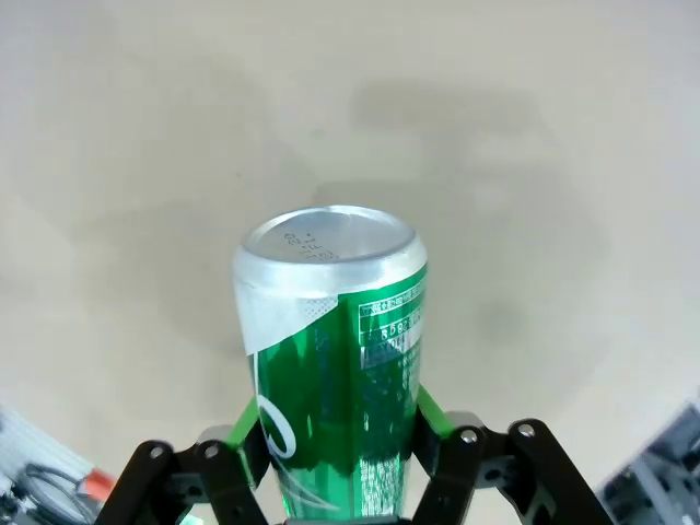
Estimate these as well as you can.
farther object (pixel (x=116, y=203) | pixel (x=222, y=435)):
Pixel (x=116, y=203)
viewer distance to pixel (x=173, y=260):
18.9 cm
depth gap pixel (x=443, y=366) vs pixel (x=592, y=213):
3.9 cm
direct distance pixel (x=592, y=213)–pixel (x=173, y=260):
22.2 cm
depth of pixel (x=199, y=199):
17.6 cm
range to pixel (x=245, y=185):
17.4 cm
